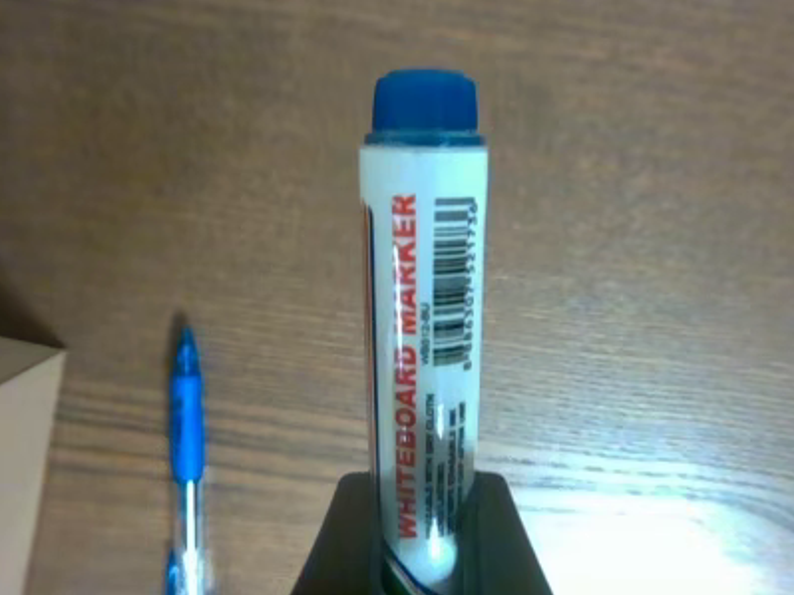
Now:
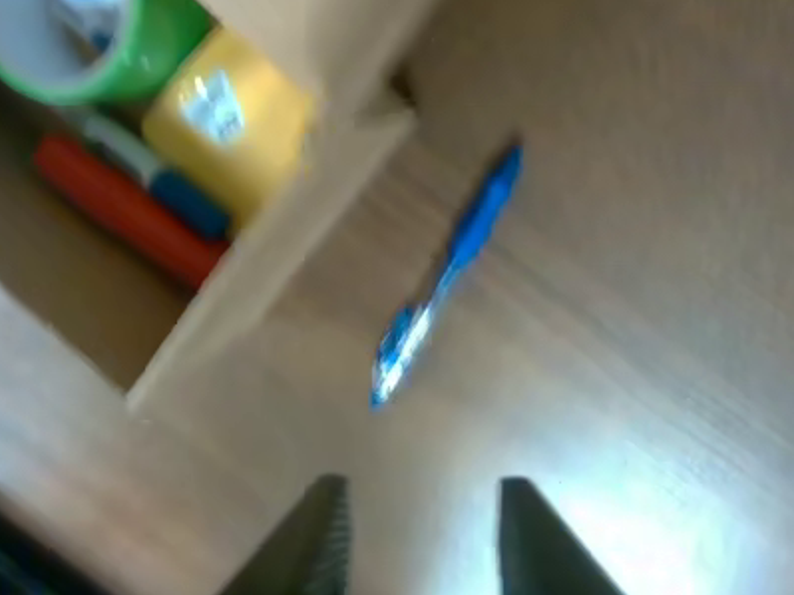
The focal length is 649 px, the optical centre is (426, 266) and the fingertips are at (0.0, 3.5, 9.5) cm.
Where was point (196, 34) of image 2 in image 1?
out of view
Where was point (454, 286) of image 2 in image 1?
[205, 503]
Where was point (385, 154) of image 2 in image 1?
[52, 410]
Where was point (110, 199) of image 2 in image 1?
out of view
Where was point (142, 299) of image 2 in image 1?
out of view
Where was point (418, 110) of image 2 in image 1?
[67, 347]
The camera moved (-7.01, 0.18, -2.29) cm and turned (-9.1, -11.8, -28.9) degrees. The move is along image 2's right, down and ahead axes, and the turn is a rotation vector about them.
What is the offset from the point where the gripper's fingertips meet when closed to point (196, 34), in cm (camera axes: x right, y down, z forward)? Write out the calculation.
Match in image 1: out of view, so can't triangulate
Depth by eye ≈ 27.7 cm
Right of the camera = (x - centre x) · depth / focal length = (196 - 426) · 27.7 / 649 = -9.8 cm
Down from the camera = (y - centre y) · depth / focal length = (34 - 266) · 27.7 / 649 = -9.9 cm
From the fingertips = (right, down, depth) - fingertips = (-9.8, -9.9, 27.7) - (0.0, 3.5, 9.5) = (-9.8, -13.4, 18.2) cm
Between the fingers? no
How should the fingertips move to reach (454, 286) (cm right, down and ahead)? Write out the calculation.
Match in image 1: (205, 503)
Lens distortion: small
Without the rotation = (205, 503) rotated by (9.1, 11.8, 28.9) degrees = (292, 294)
Disparity in x = 292 - 454 = -162 px
Pixels from centre = 292 - 426 = -134 px
Depth = (focal length · move right - pixels from centre · move ahead) / disparity = (649 · (-7.01) - (-134) · (-2.29)) / (-162) = (-4549.49 - 306.86) / (-162) = -4856.35 / (-162) = 30.0 cm
Right of the camera = (x - centre x) · depth / focal length = (454 - 426) · 30.0 / 649 = 1.3 cm
Down from the camera = (y - centre y) · depth / focal length = (286 - 266) · 30.0 / 649 = 0.9 cm
From the fingertips = (right, down, depth) - fingertips = (1.3, 0.9, 30.0) - (0.0, 3.5, 9.5) = (1.3, -2.6, 20.5) cm
Between the fingers? no
